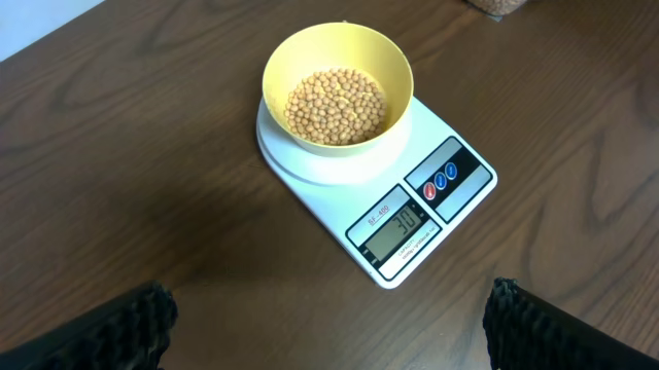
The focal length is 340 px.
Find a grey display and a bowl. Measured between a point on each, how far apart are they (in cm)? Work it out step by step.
Grey display: at (404, 222), depth ≈ 28.8 cm
Bowl: at (331, 45), depth ≈ 29.5 cm
Offset in the image plane ≈ 16.8 cm
Depth offset = 29.5 - 28.8 = 0.7 cm
Total distance = √(offset in the image plane² + depth offset²) = √(16.8² + 0.7²) = 16.8 cm
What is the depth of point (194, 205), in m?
0.312
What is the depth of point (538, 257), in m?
0.293
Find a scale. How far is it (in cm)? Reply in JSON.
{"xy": [392, 195], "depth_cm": 29.3}
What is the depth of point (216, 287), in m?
0.285
